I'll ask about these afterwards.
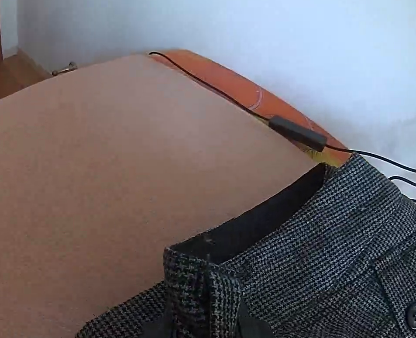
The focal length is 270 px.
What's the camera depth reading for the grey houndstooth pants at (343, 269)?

about 0.138 m

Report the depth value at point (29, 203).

about 0.155 m

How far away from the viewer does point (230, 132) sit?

about 0.267 m

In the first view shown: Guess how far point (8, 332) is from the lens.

about 0.093 m

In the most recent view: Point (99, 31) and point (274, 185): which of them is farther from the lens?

point (99, 31)

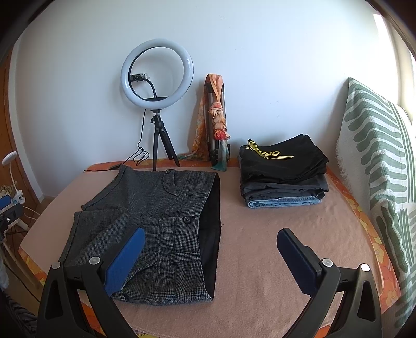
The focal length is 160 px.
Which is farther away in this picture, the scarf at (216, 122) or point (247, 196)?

the scarf at (216, 122)

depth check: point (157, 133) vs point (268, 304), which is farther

point (157, 133)

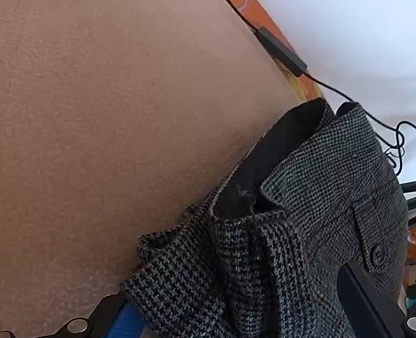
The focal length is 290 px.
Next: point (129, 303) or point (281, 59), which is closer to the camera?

point (129, 303)

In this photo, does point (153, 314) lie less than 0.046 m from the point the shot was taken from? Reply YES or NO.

NO

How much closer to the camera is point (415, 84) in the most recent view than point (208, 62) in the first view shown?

0.114 m

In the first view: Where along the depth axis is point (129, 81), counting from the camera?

about 0.300 m

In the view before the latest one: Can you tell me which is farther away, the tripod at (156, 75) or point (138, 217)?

the tripod at (156, 75)

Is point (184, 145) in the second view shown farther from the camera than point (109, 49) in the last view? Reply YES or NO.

YES

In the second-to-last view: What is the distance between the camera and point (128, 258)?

about 0.077 m

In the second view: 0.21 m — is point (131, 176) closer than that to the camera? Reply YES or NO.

NO

